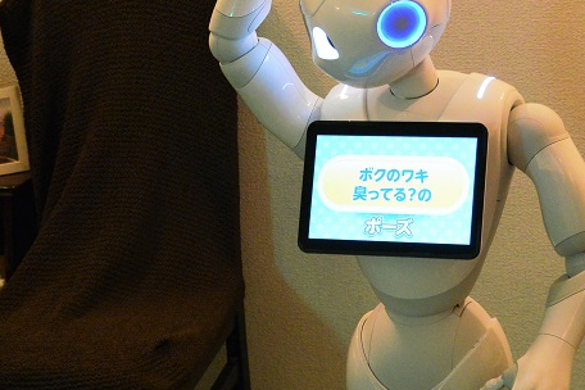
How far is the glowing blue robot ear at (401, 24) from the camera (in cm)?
224.5
